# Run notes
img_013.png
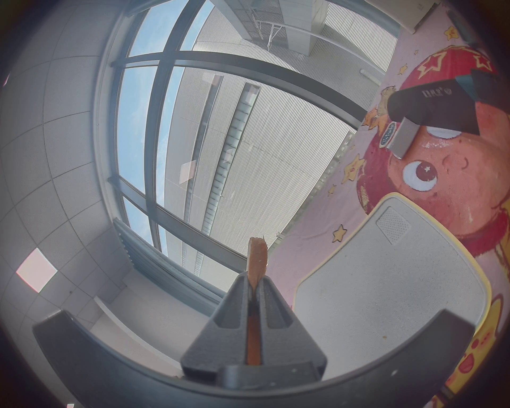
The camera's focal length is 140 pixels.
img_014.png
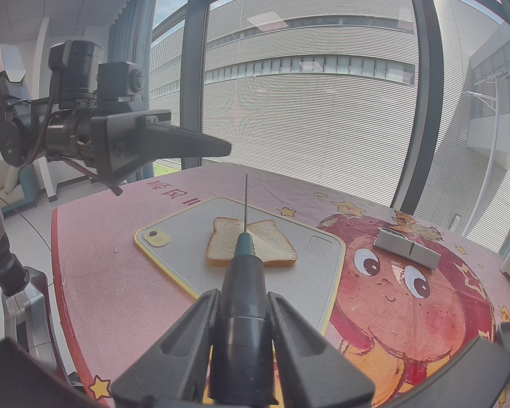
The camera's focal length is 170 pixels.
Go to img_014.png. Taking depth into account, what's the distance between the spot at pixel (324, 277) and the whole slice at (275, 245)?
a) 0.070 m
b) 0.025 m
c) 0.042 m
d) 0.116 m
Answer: a)
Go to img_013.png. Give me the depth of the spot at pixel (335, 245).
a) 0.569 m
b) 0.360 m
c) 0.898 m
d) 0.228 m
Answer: d)
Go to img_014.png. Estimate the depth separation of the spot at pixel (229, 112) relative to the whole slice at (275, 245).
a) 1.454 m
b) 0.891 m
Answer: b)
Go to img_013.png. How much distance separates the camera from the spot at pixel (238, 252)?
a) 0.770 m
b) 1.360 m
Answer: b)
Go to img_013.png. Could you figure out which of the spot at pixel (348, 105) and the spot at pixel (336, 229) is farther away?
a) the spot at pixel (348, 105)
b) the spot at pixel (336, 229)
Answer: a)
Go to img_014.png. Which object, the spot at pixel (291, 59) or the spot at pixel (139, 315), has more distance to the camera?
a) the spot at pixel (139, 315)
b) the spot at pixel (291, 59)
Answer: b)
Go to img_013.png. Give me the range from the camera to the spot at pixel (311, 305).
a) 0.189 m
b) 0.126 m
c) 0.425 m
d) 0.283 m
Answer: a)
